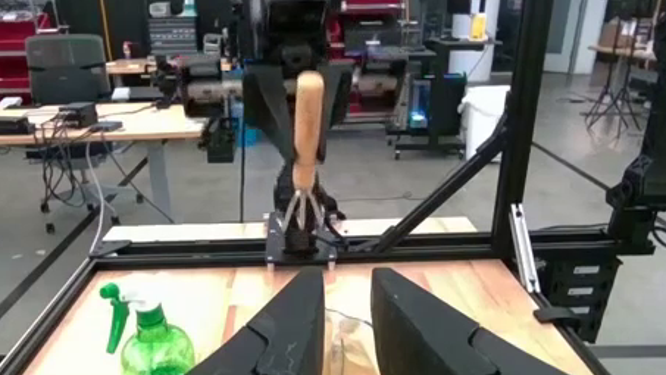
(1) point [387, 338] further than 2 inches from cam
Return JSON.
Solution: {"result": true}
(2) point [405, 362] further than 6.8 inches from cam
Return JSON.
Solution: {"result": false}
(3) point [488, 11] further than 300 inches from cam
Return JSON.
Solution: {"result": false}
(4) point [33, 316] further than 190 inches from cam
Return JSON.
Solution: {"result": false}
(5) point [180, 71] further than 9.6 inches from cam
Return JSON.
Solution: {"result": true}
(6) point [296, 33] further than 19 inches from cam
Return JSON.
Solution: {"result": false}
